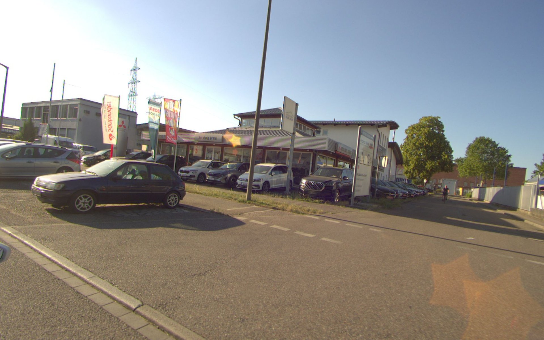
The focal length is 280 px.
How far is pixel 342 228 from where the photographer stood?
7968 millimetres

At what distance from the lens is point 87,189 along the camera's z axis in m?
6.60

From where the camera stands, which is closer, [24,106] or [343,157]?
[343,157]

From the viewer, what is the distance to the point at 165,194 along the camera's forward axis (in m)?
8.32

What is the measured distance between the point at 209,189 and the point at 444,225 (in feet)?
36.8

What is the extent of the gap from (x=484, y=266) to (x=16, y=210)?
403 inches

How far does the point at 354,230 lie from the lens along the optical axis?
26.0 feet

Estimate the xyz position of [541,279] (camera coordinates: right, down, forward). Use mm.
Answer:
(4973, 1820, 5189)

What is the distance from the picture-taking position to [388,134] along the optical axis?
3883 cm

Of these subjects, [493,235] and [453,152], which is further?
[453,152]

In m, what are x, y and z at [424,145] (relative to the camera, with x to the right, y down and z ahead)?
(29.37, -6.04, 54.33)

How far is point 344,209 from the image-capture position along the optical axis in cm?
1202

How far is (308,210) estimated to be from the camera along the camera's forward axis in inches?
429

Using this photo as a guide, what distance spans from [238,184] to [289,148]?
4.78 m

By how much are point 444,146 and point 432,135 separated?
295 centimetres

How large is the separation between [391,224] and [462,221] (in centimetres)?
589

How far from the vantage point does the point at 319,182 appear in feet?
43.5

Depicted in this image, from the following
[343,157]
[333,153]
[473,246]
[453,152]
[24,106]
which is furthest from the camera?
[453,152]

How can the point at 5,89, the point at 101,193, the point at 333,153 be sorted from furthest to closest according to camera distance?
the point at 5,89 → the point at 333,153 → the point at 101,193

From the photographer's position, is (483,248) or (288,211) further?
(288,211)

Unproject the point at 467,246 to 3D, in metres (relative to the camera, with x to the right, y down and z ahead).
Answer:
(5.09, 1.74, 7.32)

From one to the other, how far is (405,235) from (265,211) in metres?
4.36

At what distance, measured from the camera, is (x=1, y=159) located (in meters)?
10.5
